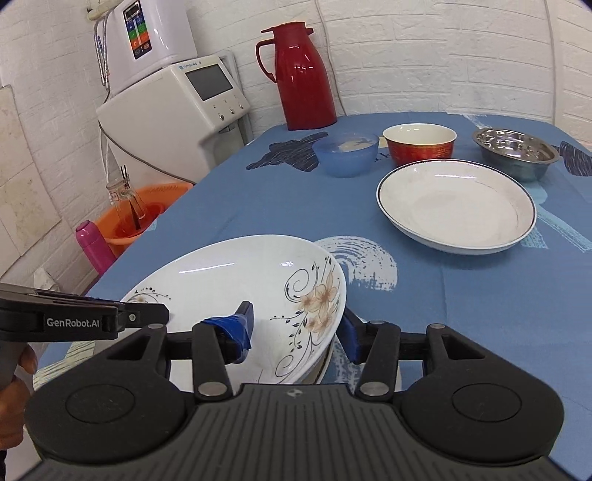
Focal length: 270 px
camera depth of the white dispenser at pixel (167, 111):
621 millimeters.
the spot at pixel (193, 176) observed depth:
745 millimeters.
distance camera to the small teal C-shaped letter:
No small teal C-shaped letter in this image.
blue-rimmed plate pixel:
(455, 207)
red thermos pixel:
(303, 74)
